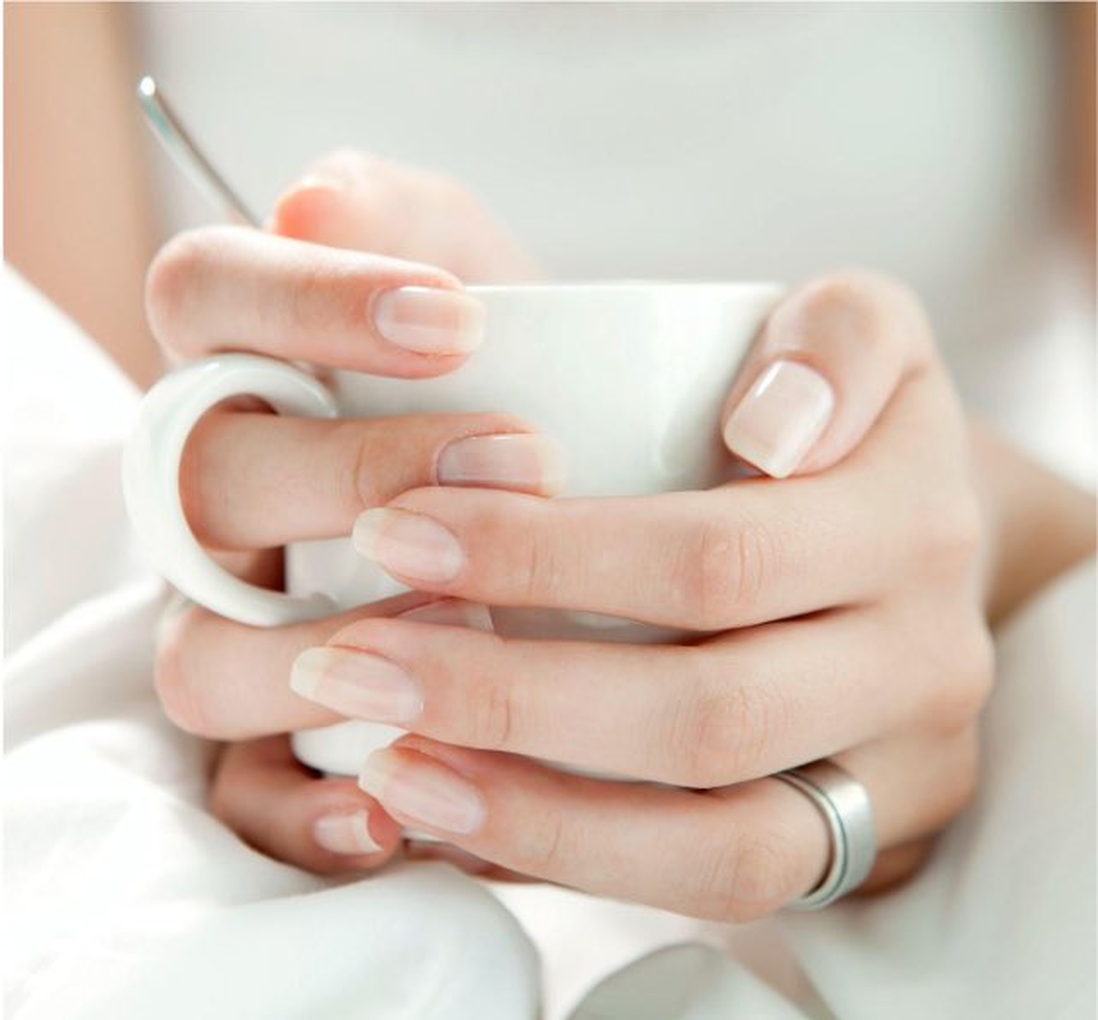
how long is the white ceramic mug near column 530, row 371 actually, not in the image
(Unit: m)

0.100 m

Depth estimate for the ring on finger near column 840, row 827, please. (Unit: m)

0.303 m

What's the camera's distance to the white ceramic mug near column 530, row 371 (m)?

0.273 m

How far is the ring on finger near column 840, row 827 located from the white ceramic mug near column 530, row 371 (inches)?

3.6 in

